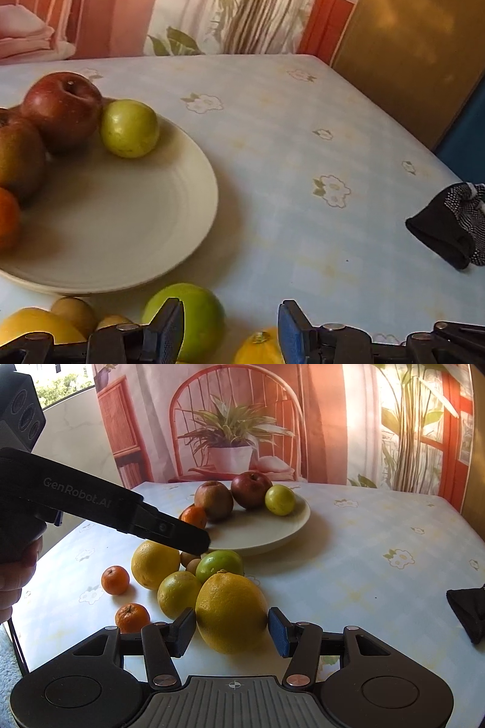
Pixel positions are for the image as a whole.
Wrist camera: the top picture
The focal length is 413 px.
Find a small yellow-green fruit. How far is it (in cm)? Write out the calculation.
Position in the image: (130, 128)
Edges: (100, 123), (160, 135)
Size in the image = √((160 − 100)² + (135 − 123)²) = 61 px
True size ≈ 4.7 cm
Distance = focal length × true size / size in the image = 413 × 4.7 / 61 = 31.8 cm
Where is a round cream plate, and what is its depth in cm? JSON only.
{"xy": [138, 224], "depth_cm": 27.9}
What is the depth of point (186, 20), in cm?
58.1
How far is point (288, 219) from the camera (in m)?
0.333
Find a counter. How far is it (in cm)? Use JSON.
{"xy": [346, 191], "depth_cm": 38.3}
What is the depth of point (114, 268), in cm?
24.8
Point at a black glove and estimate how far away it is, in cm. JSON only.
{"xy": [472, 230], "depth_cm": 36.6}
